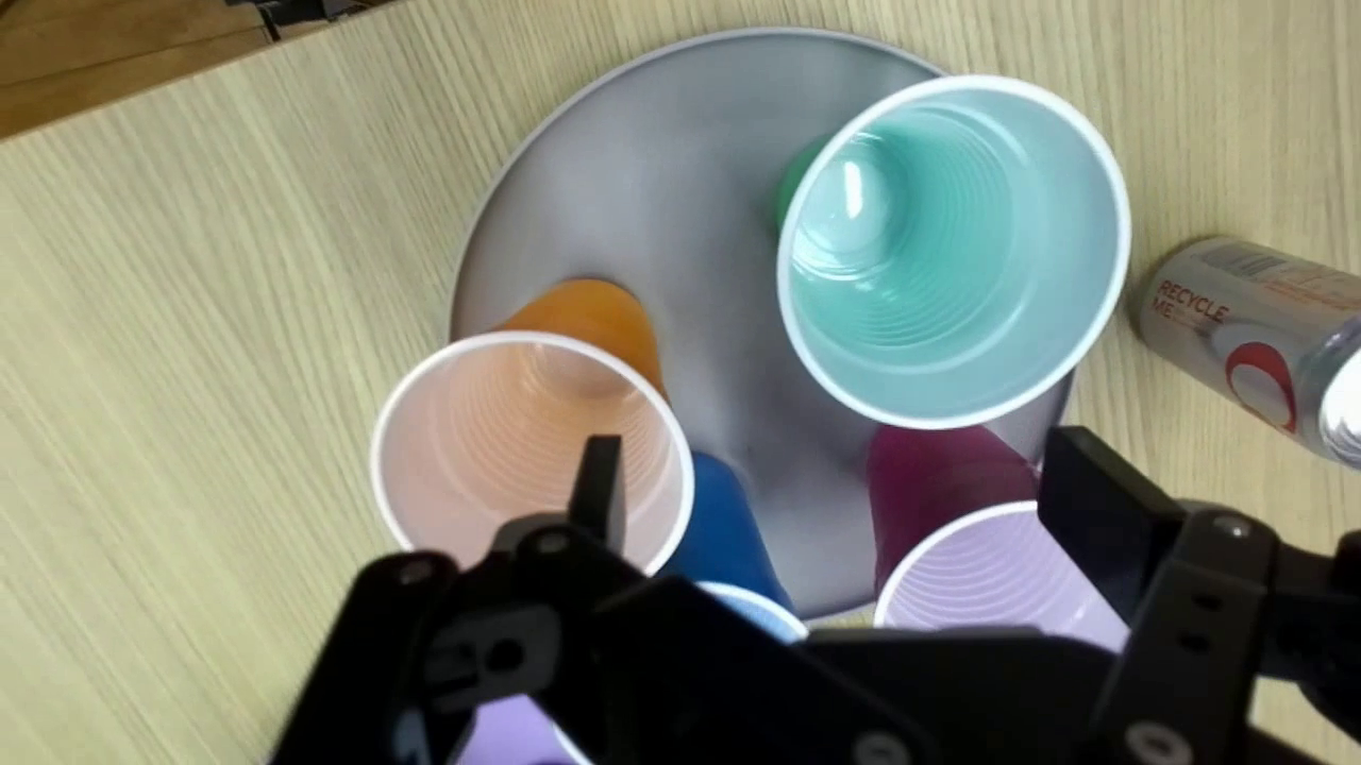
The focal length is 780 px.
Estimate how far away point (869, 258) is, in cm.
32.2
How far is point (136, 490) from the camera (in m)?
0.362
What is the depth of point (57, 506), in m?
0.365
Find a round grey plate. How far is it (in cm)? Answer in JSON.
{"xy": [631, 200], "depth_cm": 31.3}
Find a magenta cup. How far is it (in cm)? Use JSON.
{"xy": [975, 570], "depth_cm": 29.6}
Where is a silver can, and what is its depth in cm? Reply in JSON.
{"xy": [1249, 311], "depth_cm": 27.3}
